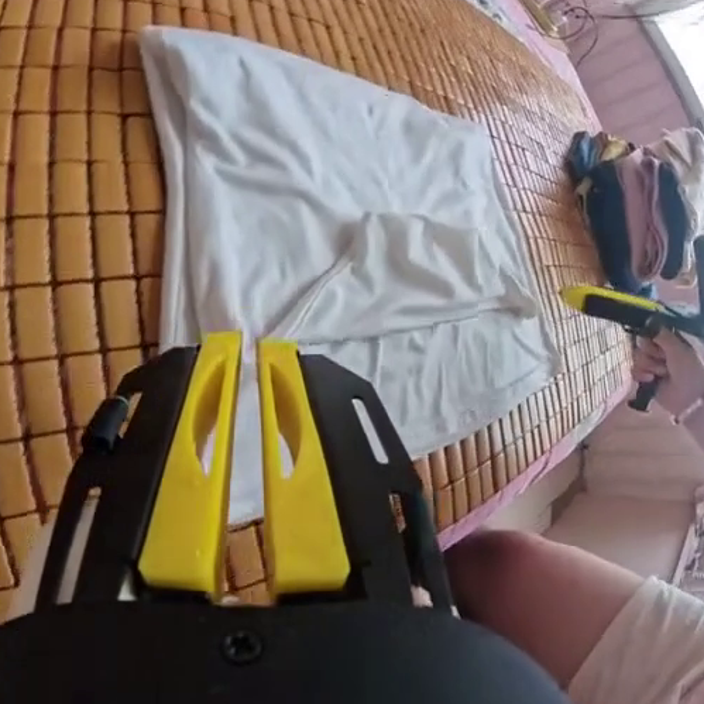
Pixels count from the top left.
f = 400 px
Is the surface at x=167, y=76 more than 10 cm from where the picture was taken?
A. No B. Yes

B. Yes

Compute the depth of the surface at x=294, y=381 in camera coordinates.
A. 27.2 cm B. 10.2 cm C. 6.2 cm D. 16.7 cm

B. 10.2 cm

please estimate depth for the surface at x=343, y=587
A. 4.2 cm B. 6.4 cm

B. 6.4 cm

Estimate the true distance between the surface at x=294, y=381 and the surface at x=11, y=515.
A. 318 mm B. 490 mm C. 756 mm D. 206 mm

D. 206 mm

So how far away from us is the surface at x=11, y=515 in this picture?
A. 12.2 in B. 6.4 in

B. 6.4 in

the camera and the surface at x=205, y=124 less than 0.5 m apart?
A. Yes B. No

A. Yes

